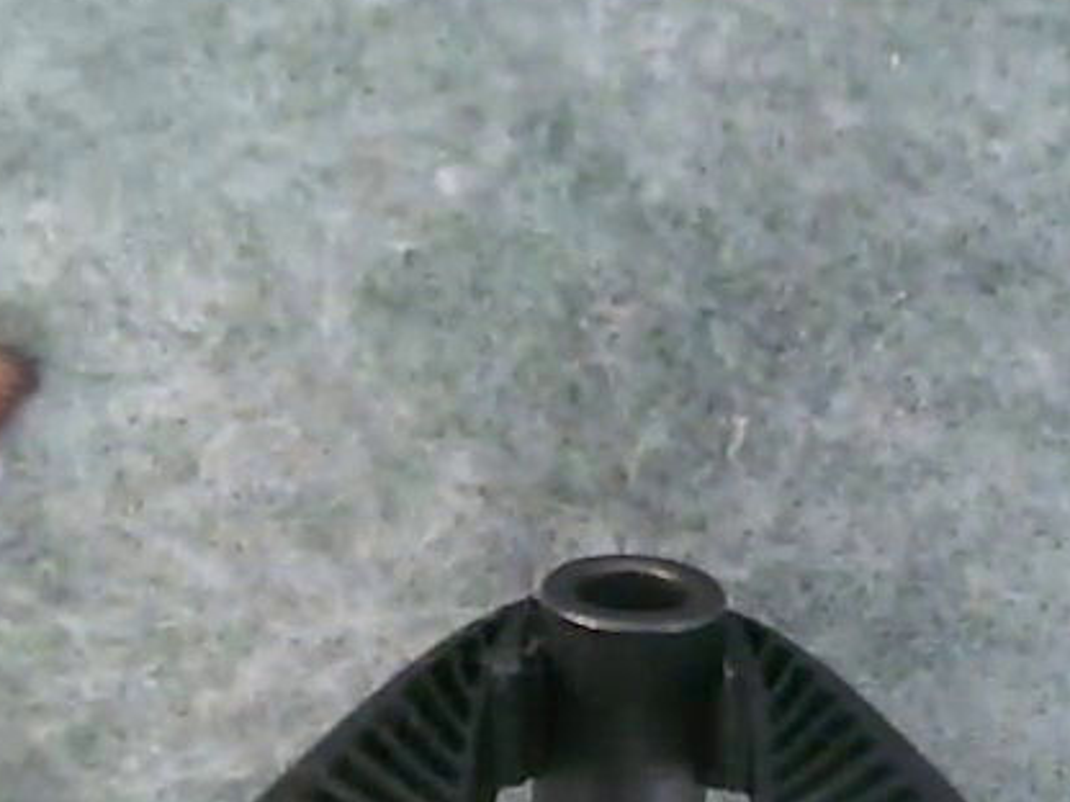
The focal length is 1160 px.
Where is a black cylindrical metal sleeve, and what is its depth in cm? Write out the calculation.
Location: (634, 628)
Edges: (544, 742), (708, 748)
Size in pixels = √((708 − 544)² + (748 − 742)²) = 164 px
Real size ≈ 1.7 cm
Distance = focal length × real size ÷ size in pixels = 1160 × 1.7 ÷ 164 = 12.0 cm
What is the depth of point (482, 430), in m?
0.138
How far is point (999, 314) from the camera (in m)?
0.140
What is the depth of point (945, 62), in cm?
13.8
